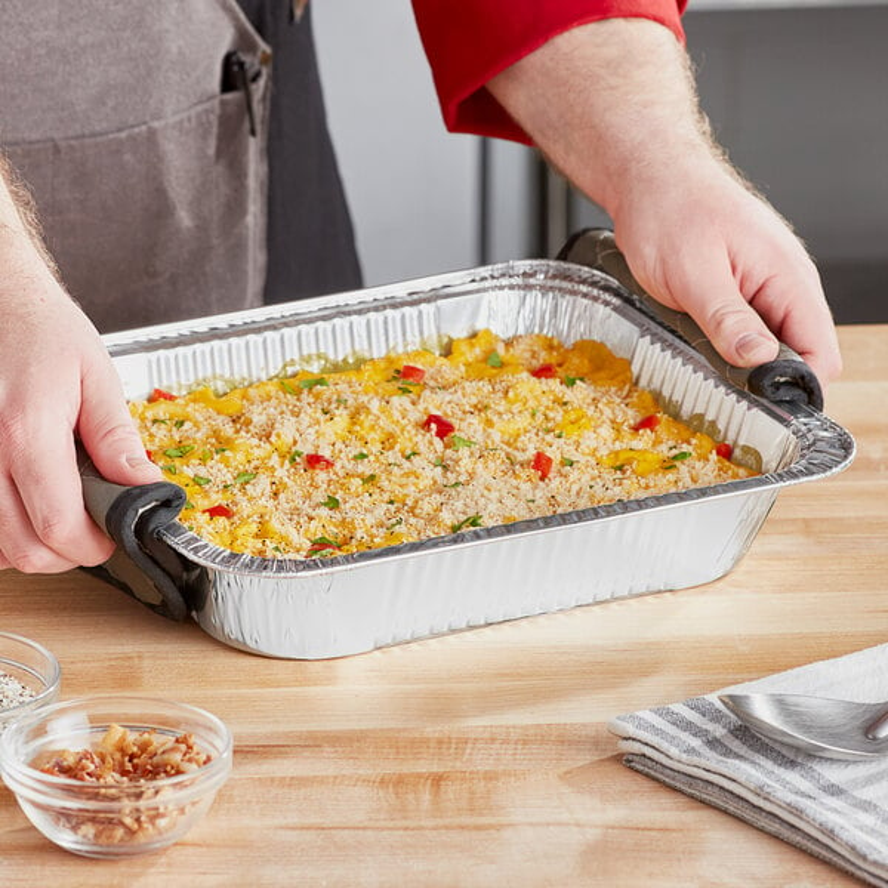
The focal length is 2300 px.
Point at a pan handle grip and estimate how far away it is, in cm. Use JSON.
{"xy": [758, 379], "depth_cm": 98.6}
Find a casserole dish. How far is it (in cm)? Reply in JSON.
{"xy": [478, 552], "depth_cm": 87.8}
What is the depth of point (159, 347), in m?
1.064
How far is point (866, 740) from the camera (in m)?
0.807
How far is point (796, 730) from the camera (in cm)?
80.7
